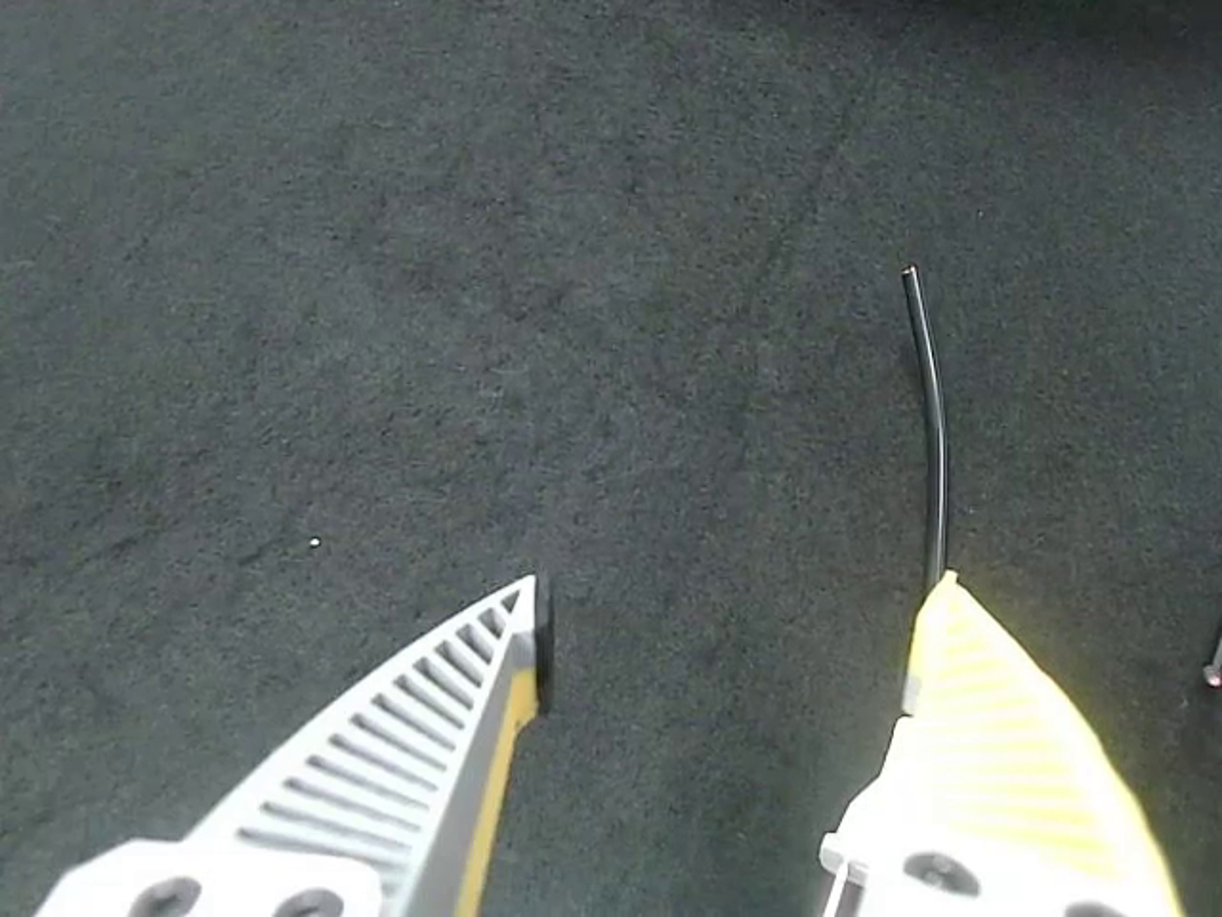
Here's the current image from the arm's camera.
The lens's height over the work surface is 8 inches.
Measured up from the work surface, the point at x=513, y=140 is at 0 inches.
